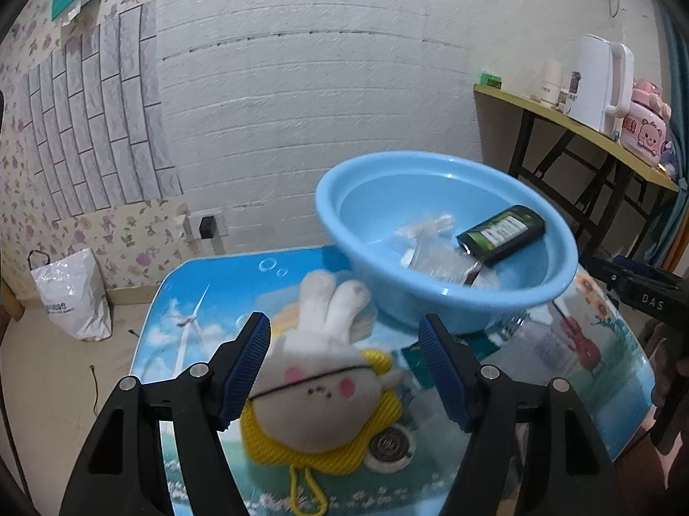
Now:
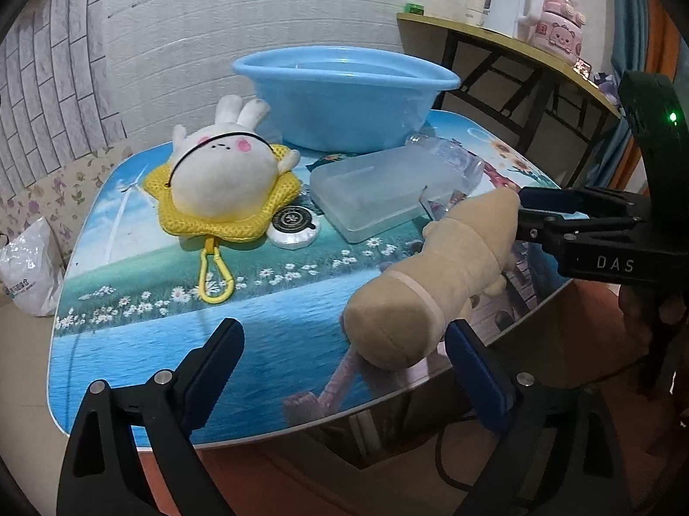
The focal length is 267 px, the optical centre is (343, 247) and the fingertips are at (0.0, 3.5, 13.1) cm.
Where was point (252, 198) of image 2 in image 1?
[350, 431]
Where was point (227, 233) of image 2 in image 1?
[323, 467]
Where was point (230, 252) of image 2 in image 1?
[324, 476]
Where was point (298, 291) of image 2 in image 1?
[388, 513]
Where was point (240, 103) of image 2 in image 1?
[331, 291]
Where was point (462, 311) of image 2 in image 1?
out of view
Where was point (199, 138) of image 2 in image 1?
[288, 368]
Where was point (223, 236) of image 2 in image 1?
[318, 469]
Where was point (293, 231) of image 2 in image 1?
[390, 460]
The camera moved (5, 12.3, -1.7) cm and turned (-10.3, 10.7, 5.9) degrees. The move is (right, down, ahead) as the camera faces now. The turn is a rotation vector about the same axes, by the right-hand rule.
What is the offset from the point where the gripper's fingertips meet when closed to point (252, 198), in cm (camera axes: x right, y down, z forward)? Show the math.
Same point in image 1: (350, 431)
Lens distortion: too large to triangulate
Depth ≈ 16.9 cm
Right of the camera ≈ -6.1 cm
Down from the camera ≈ -3.3 cm
Offset = (right, down, depth) - fingertips = (-6.1, -3.3, 16.9) - (0.0, 3.5, 13.1) = (-6.1, -6.8, 3.8) cm
Is that point where the fingertips would close? no
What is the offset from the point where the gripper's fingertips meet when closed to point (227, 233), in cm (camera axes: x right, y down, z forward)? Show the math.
Same point in image 1: (323, 467)
Lens distortion: too large to triangulate
Depth ≈ 15.8 cm
Right of the camera ≈ -7.4 cm
Down from the camera ≈ -0.9 cm
Offset = (right, down, depth) - fingertips = (-7.4, -0.9, 15.8) - (0.0, 3.5, 13.1) = (-7.4, -4.4, 2.7) cm
Is that point where the fingertips would close? no
